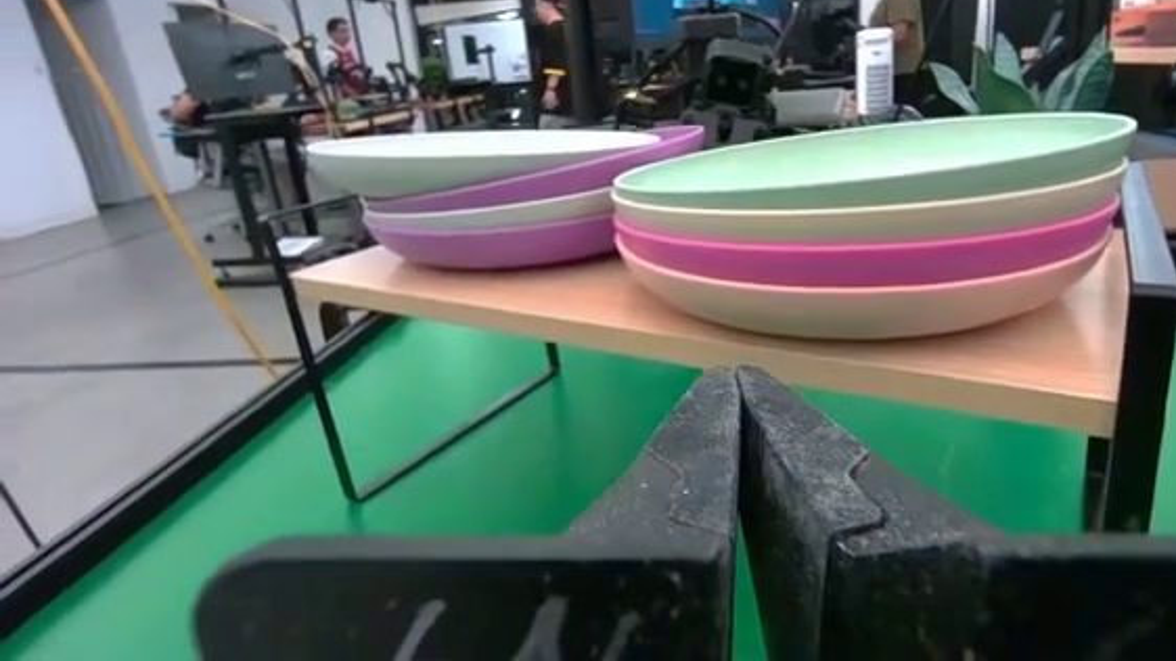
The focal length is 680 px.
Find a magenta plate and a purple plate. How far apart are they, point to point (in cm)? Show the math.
Magenta plate: at (936, 262), depth ≈ 19.7 cm
Purple plate: at (589, 176), depth ≈ 31.9 cm
Offset across the image ≈ 12.5 cm
Depth offset = 31.9 - 19.7 = 12.2 cm
Straight-line distance = √(offset across the image² + depth offset²) = √(12.5² + 12.2²) = 17.5 cm
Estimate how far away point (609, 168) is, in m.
0.324
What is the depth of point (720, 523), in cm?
6.1
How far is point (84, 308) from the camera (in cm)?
376.4
